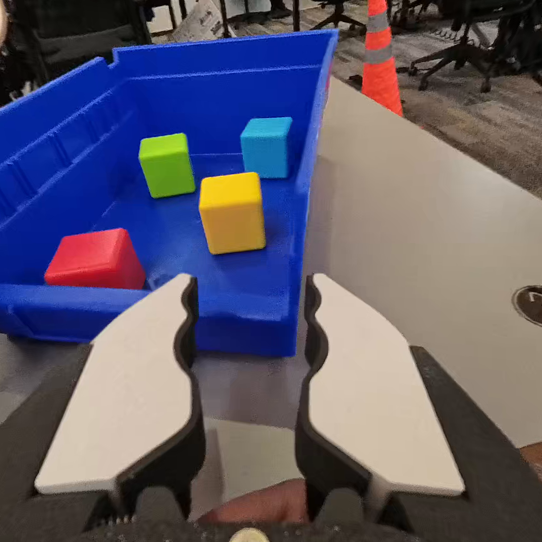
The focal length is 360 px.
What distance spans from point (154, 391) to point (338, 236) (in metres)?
0.221

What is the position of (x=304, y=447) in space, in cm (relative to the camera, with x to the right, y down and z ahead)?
(0.7, 3.6, 7.0)

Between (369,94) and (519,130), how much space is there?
904 mm

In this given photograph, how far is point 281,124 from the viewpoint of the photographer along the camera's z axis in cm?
33.0

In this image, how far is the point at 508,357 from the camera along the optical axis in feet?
0.602

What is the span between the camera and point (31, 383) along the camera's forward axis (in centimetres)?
19.1

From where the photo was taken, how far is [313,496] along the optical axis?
13.7 cm

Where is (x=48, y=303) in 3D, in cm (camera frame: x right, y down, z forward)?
(-10.4, 1.6, 16.1)

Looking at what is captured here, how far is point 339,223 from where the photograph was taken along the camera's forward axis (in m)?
0.289

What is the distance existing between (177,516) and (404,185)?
0.321 metres

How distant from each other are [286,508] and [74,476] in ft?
0.348

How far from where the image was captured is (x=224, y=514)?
13.4 centimetres

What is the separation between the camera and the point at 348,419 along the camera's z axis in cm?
7.1

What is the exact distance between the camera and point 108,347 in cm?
8.7

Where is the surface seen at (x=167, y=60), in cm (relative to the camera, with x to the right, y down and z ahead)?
(-9.9, -19.7, 35.7)

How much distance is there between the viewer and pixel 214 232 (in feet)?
0.815
